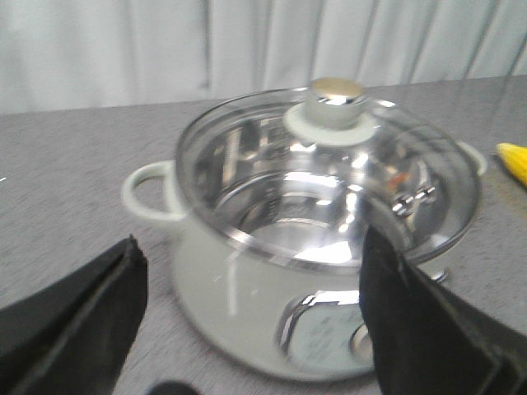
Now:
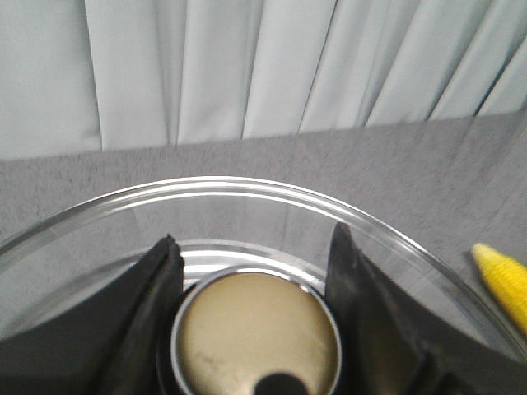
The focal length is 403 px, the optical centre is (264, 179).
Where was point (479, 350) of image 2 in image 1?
on the gripper
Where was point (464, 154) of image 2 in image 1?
[496, 100]
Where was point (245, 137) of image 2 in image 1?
hidden
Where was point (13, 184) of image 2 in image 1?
[156, 118]
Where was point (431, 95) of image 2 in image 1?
[465, 57]
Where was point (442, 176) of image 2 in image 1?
[476, 113]
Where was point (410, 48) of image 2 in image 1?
[442, 14]
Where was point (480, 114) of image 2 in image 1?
[512, 74]
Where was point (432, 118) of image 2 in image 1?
[469, 78]
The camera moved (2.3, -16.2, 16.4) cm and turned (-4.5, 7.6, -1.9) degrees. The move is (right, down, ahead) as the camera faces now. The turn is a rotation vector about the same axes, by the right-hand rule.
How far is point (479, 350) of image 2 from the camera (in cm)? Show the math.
Match in image 1: it moves with the camera, so can't triangulate
Depth by eye ≈ 7.1 cm
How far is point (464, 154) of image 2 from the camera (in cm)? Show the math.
Match in image 1: (496, 100)
Lens distortion: small
Without the rotation = (496, 100) rotated by (4.5, -7.6, 1.9) degrees = (436, 79)
Disparity in y = 79 − 154 = -75 px
Pixels from centre = 79 − 179 = -100 px
Depth = (focal length × move down − pixels from centre × move ahead) ÷ disparity = (403 × (-16.2) − (-100) × 16.4) ÷ (-75) = (-6528.6 − (-1640)) ÷ (-75) = -4888.6 ÷ (-75) = 65.2 cm
